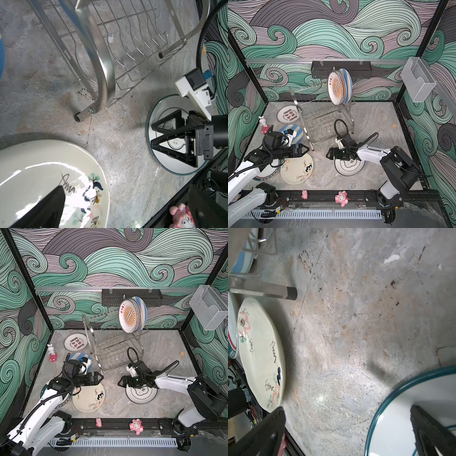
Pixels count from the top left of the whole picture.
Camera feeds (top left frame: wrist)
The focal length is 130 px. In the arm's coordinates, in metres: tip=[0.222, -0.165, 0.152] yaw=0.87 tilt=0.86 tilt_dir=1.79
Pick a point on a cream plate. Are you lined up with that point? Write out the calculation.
Cream plate: pixel (25, 177)
Where the gripper would land, going straight down: (75, 165)
Offset right in the picture ≈ -0.061 m
Offset up in the picture ≈ -0.010 m
Picture right, in the arm's axes = (cos(yaw), sin(yaw)) = (cos(0.87), sin(0.87)) = (0.645, 0.764)
Picture up, in the arm's axes = (-sin(yaw), cos(yaw)) = (-0.764, 0.645)
Move = offset right · picture right + offset up · picture up = -0.061 · (0.645, 0.764) + (-0.010) · (-0.764, 0.645) = (-0.032, -0.053) m
Target = tip + move = (0.222, -0.165) + (-0.032, -0.053) = (0.190, -0.218) m
Length of the move = √((-0.032)² + (-0.053)²) = 0.062 m
Lined up (within 0.02 m)? 0.062 ≥ 0.02, so no
